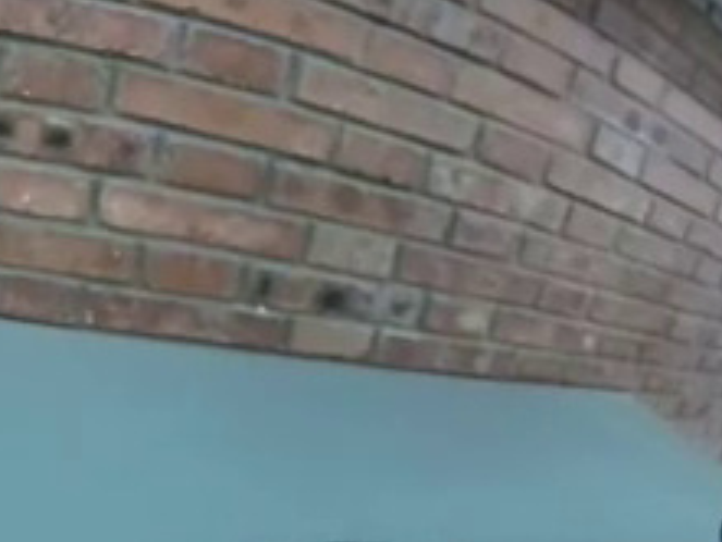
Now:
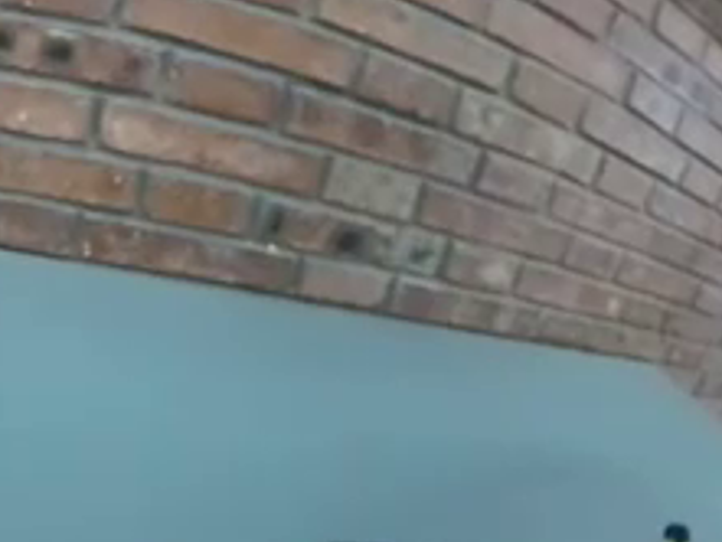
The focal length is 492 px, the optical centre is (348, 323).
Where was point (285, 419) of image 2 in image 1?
[280, 475]
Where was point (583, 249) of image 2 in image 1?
[555, 292]
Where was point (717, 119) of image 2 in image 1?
[680, 158]
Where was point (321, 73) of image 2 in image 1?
[301, 148]
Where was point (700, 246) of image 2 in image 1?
[671, 279]
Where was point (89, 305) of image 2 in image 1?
[96, 373]
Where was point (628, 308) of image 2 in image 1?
[604, 342]
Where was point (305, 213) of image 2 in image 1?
[291, 276]
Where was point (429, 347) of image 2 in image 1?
[412, 395]
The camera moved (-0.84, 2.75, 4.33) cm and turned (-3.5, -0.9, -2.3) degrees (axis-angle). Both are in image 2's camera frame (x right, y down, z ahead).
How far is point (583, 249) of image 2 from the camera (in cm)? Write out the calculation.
Same point in image 1: (555, 292)
Lens distortion: too large to triangulate
Depth ~ 66.1 cm
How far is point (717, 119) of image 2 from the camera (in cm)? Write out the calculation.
Same point in image 1: (680, 158)
Lens distortion: too large to triangulate
Depth ~ 62.8 cm
